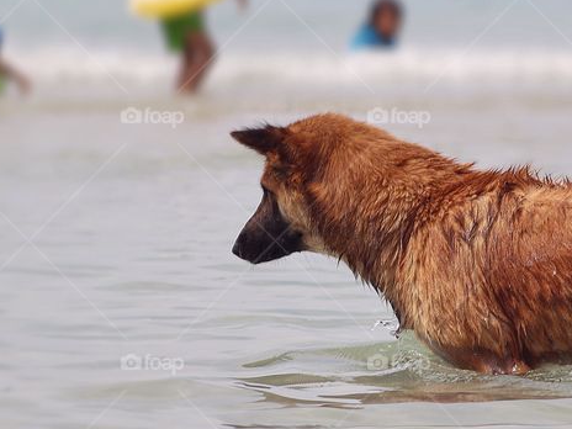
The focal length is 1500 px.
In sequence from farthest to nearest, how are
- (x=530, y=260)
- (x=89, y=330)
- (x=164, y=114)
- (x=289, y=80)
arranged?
(x=289, y=80), (x=164, y=114), (x=89, y=330), (x=530, y=260)

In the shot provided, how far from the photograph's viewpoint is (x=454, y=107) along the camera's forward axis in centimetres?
1571

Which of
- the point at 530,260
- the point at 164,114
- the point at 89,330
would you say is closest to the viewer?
the point at 530,260

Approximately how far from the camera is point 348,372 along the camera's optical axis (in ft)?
22.0

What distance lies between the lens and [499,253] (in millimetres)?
6289

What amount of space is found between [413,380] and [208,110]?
9.73 meters

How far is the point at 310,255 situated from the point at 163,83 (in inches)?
433

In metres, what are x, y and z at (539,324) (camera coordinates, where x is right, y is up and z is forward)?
(1.06, -0.46, 6.23)

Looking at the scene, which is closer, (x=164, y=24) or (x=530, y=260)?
(x=530, y=260)

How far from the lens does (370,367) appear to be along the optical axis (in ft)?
22.3

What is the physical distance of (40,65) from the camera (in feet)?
70.9

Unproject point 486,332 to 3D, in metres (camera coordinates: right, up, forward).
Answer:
(0.84, -0.50, 6.30)

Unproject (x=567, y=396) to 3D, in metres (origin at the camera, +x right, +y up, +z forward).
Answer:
(1.13, -0.73, 6.00)

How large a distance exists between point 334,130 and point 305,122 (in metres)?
0.16

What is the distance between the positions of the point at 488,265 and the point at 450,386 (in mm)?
530

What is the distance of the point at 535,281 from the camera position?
6.18 metres

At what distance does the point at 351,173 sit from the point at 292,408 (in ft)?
4.14

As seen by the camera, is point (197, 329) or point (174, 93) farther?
point (174, 93)

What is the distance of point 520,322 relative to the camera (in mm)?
6263

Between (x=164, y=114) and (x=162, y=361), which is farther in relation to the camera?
(x=164, y=114)

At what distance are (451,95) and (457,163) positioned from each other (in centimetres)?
1045

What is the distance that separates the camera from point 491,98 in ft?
55.1

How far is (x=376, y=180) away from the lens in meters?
6.74
